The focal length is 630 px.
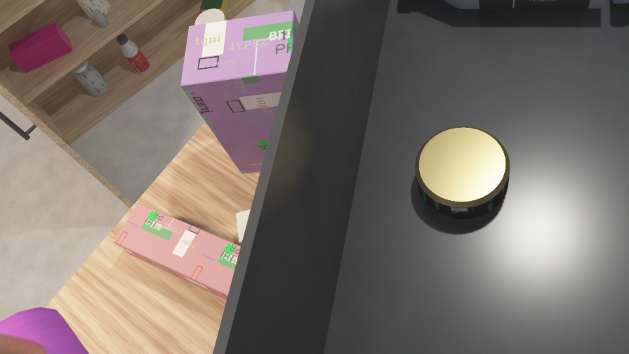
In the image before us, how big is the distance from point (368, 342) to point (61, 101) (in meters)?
1.69

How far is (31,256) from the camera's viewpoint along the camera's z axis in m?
1.74

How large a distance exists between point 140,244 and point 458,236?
12.01 inches

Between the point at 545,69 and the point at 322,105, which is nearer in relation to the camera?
the point at 322,105

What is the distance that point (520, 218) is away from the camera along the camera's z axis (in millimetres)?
573

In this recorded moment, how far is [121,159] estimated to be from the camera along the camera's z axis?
182.1cm

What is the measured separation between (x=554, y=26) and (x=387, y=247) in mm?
300

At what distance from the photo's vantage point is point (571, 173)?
1.911 feet

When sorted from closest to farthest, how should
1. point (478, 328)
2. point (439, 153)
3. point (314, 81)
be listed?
1. point (314, 81)
2. point (478, 328)
3. point (439, 153)

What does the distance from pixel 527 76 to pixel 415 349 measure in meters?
0.30

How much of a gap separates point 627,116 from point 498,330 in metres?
0.24

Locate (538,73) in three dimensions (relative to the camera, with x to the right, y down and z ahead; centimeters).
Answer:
(22.8, -10.5, 64.0)

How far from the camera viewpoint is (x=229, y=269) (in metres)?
0.58

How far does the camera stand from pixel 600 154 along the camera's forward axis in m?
0.58

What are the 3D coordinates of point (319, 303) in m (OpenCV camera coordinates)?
(0.004, 0.107, 0.530)

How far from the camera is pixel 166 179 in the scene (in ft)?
2.26

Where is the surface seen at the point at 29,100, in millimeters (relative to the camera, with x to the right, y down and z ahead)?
(-774, -208, 1704)

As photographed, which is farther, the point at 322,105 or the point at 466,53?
the point at 466,53

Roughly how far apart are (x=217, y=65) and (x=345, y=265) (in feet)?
0.71

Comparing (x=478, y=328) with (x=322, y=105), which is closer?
(x=322, y=105)

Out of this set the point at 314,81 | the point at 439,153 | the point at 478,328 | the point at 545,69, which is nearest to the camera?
the point at 314,81

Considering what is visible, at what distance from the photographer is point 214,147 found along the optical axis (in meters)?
0.69

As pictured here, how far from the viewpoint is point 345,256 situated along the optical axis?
1.951 ft
